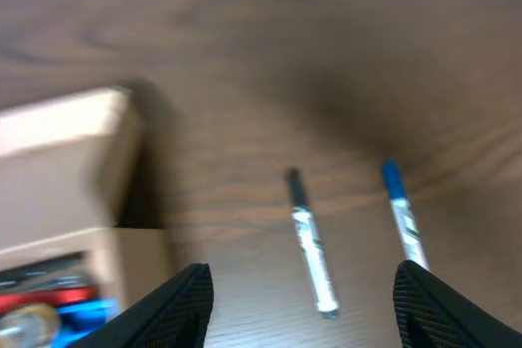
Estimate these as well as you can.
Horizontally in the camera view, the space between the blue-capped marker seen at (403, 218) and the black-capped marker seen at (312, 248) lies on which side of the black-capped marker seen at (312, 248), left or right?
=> right
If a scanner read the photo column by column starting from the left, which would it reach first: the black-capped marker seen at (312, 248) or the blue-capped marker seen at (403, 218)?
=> the black-capped marker
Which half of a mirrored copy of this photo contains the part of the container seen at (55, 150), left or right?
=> right
